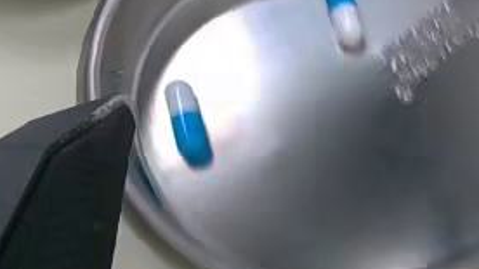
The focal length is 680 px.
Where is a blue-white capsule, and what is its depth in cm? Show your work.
Position in the image: (190, 132)
Opposite edges: (177, 80), (198, 164)
Span in pixels = sqrt((198 - 177)**2 + (164 - 80)**2) = 87 px
True span ~ 2.2 cm
Distance from the camera = focal length * true span / span in pixels = 680 * 2.2 / 87 = 17.2 cm
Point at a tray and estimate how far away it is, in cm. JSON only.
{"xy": [344, 202], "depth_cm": 16.6}
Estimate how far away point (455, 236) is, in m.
0.161
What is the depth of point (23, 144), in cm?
7.5
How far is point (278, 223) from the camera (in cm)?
16.3
